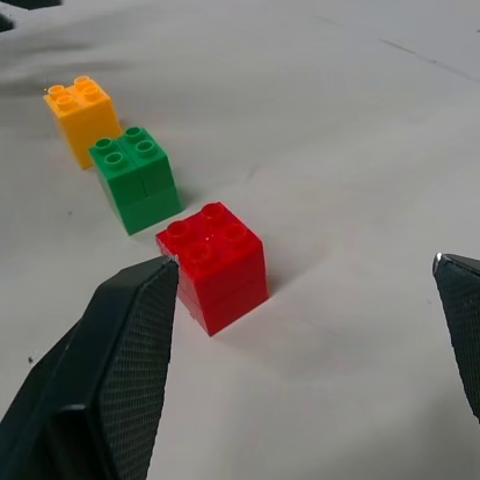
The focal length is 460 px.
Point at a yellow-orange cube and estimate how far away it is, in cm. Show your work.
Pixel: (81, 107)
Edge pixels: (62, 131), (112, 105)
Span in pixels = sqrt((112 - 62)^2 + (131 - 105)^2) = 56 px
Physical span: about 3.1 cm
Distance from the camera = focal length * physical span / span in pixels = 460 * 3.1 / 56 = 25.5 cm
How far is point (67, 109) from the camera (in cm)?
24.9
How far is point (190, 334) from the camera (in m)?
0.18
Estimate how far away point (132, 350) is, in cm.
7.0
